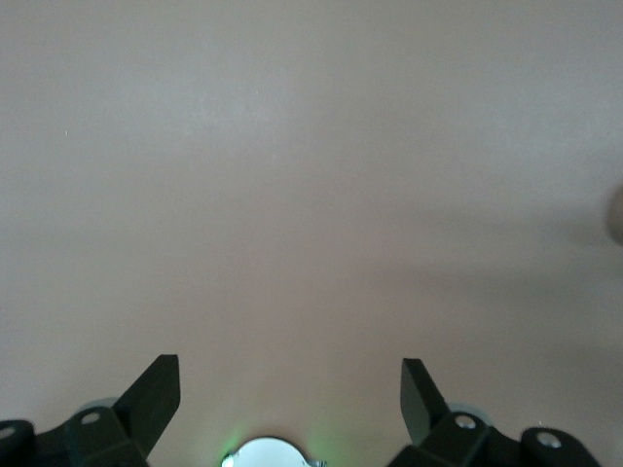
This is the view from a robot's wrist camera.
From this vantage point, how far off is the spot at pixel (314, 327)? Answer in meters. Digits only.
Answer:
0.661
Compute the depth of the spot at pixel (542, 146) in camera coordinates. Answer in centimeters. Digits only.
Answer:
57.9
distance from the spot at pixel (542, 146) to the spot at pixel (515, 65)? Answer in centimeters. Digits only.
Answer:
12.9
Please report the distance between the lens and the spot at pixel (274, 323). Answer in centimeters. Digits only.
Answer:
66.4
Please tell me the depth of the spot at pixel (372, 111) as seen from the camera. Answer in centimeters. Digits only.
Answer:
58.4
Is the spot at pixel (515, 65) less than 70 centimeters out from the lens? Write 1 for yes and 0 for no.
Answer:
1
